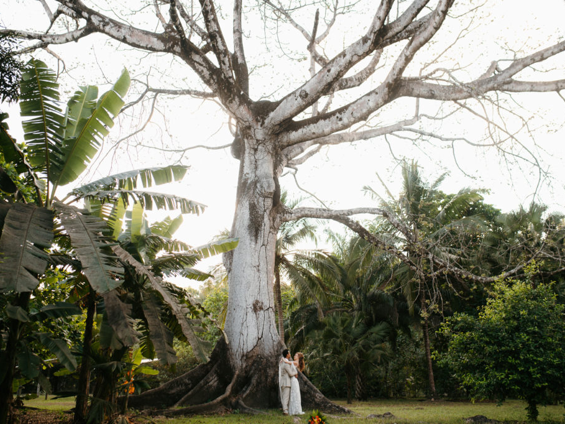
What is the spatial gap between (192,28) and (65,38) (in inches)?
125

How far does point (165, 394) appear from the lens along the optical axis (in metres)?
9.75

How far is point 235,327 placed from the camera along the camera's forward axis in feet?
33.9

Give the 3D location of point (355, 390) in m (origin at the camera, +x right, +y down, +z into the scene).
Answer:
(3.92, 9.60, 24.06)

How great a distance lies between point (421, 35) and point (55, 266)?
29.0 ft

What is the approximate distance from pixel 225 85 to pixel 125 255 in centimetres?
653

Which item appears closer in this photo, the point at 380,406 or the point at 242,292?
the point at 242,292

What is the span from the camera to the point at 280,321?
20.1 m

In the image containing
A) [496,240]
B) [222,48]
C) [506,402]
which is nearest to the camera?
[222,48]

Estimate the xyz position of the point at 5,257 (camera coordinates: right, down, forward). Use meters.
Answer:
(-2.84, 0.47, 4.51)

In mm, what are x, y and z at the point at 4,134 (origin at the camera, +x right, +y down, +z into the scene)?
(-4069, -1131, 6429)

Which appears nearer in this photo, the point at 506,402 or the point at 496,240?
the point at 506,402

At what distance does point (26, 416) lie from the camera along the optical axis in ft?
29.0

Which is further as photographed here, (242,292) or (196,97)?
(196,97)

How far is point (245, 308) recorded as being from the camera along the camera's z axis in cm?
1044

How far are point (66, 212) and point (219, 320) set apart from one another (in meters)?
13.7

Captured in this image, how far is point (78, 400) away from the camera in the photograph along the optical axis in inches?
288

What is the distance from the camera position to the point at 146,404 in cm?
944

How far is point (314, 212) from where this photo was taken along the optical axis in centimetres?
1193

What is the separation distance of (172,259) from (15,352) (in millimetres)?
2698

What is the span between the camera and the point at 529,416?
9058mm

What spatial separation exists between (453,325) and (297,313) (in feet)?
51.6

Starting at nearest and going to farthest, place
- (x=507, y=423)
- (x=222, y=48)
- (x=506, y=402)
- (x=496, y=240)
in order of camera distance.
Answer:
(x=507, y=423), (x=222, y=48), (x=506, y=402), (x=496, y=240)
